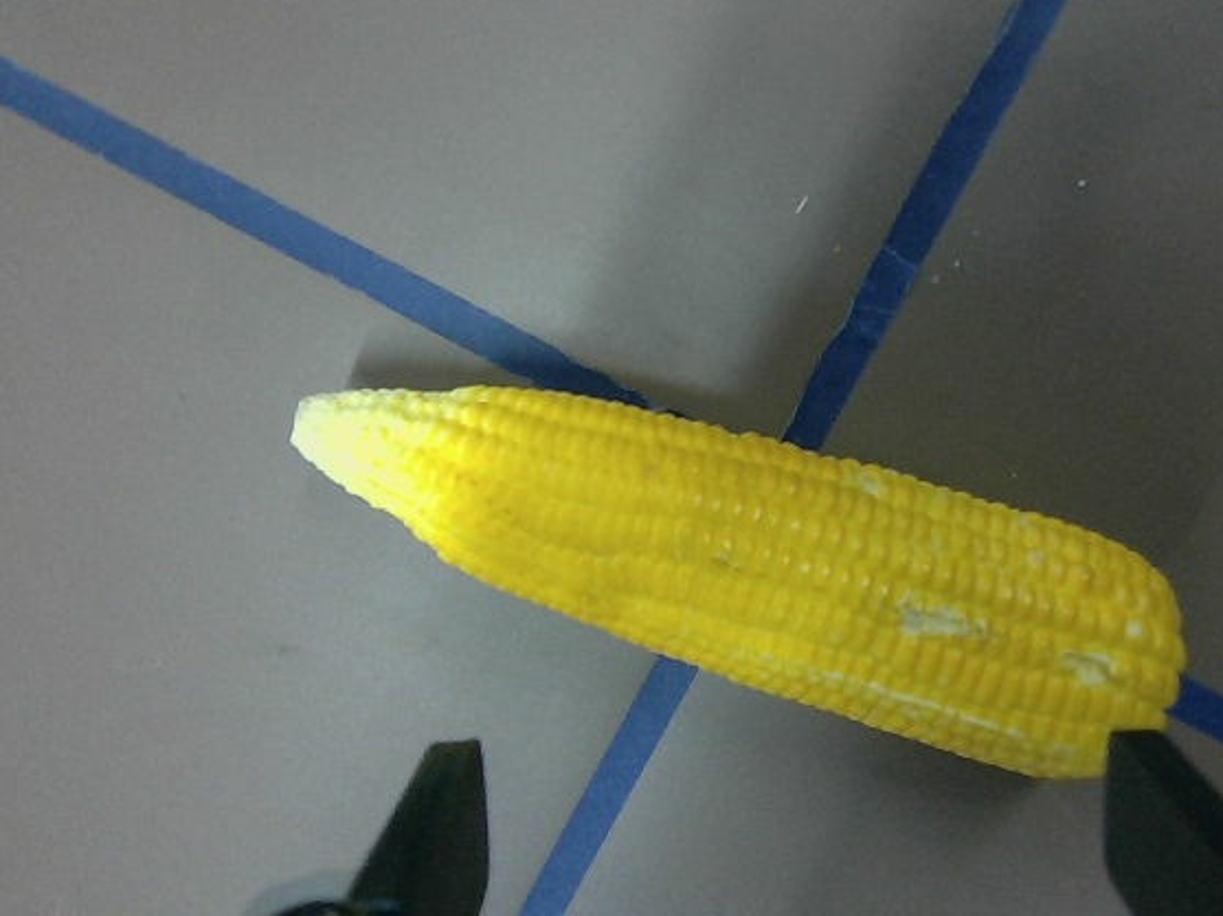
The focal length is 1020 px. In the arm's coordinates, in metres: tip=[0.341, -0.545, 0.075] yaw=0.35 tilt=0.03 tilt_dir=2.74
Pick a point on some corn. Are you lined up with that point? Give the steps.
Corn: at (747, 563)
Spot straight below the gripper: (778, 677)
Error right in the image ≈ -0.005 m
Error up in the image ≈ 0.023 m
Image right, in the arm's axes = (cos(yaw), sin(yaw)) = (cos(0.35), sin(0.35)) = (0.939, 0.343)
Image up, in the arm's axes = (-sin(yaw), cos(yaw)) = (-0.343, 0.939)
Move = error right · image right + error up · image up = -0.005 · (0.939, 0.343) + 0.023 · (-0.343, 0.939) = (-0.013, 0.020) m
Target = tip + move = (0.341, -0.545) + (-0.013, 0.020) = (0.328, -0.525) m
Distance to move = √((-0.013)² + 0.020²) = 0.024 m
Lined up (within 0.02 m)? 0.024 ≥ 0.02, so no
